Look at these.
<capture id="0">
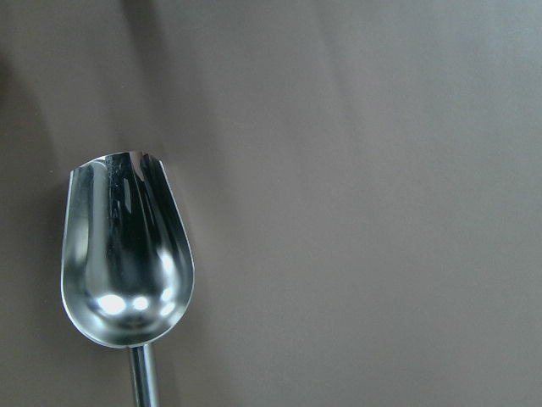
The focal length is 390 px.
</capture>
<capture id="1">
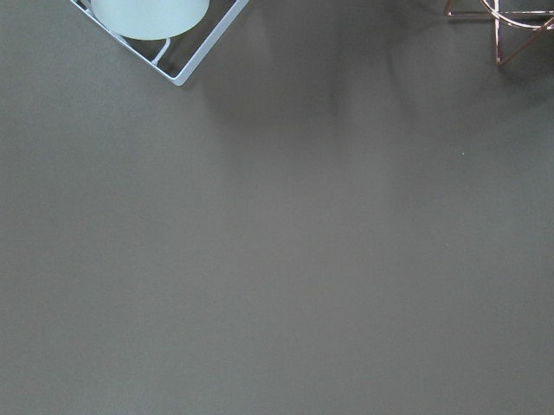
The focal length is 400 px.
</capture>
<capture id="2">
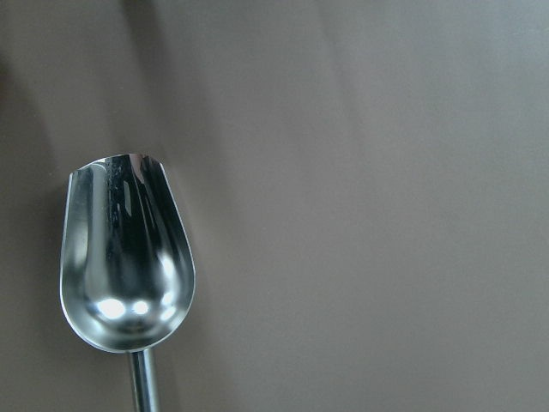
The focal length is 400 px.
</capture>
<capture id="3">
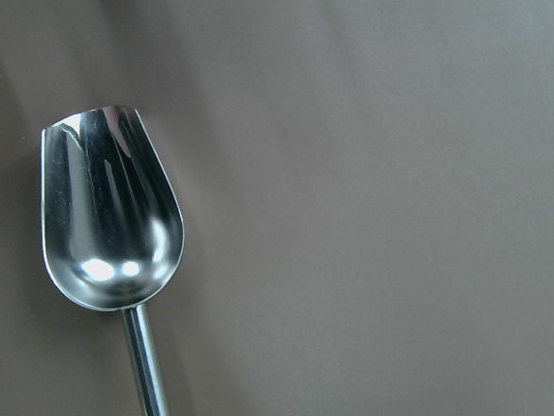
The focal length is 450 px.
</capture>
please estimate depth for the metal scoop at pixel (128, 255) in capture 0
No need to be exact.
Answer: about 31 cm
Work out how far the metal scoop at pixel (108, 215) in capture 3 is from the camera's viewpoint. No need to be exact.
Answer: about 32 cm
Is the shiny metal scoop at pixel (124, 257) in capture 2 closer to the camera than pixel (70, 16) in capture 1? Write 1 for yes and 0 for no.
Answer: 1
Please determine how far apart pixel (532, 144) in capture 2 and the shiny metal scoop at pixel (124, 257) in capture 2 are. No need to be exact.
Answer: about 36 cm
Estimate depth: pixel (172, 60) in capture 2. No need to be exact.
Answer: about 32 cm
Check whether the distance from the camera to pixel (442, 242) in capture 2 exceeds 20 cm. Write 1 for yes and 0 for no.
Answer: 1
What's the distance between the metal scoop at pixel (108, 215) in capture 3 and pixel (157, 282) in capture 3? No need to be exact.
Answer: about 6 cm
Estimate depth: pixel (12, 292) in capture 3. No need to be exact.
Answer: about 35 cm
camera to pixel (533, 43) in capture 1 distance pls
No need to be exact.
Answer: about 32 cm
